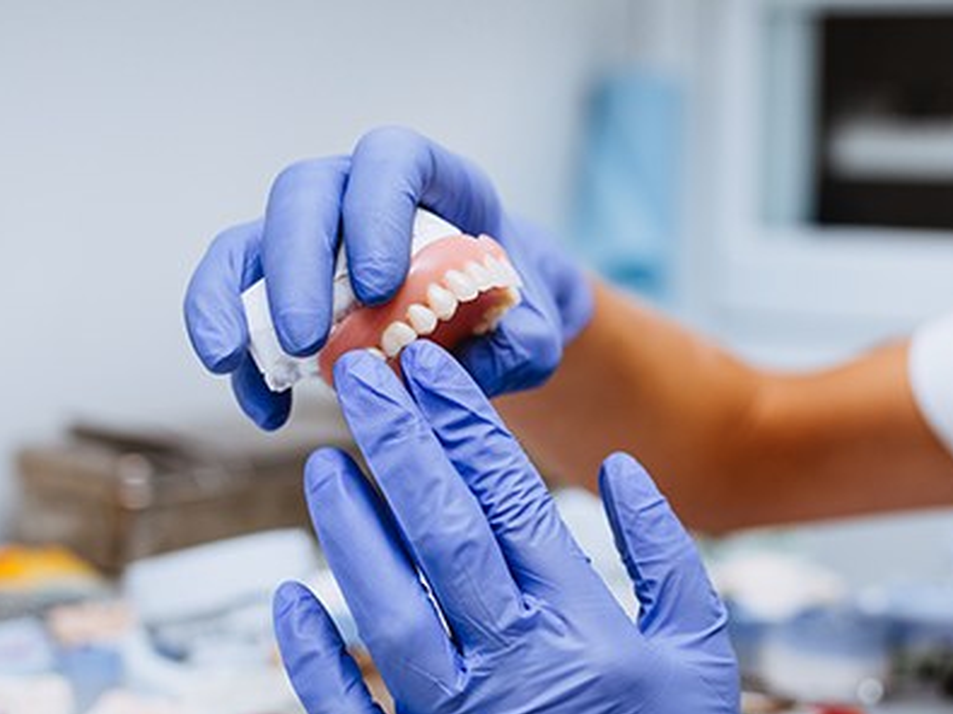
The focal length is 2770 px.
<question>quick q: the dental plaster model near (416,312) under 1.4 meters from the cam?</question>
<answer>Yes.</answer>
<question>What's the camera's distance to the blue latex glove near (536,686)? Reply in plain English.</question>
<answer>Its depth is about 0.763 meters.</answer>
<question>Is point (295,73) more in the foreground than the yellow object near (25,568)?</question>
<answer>No.</answer>
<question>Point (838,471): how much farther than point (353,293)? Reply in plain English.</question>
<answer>Depth difference is 0.300 meters.</answer>
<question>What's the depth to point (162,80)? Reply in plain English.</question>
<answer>Around 1.311 meters.</answer>
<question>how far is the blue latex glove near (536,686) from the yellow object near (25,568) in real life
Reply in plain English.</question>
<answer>0.452 meters or so.</answer>
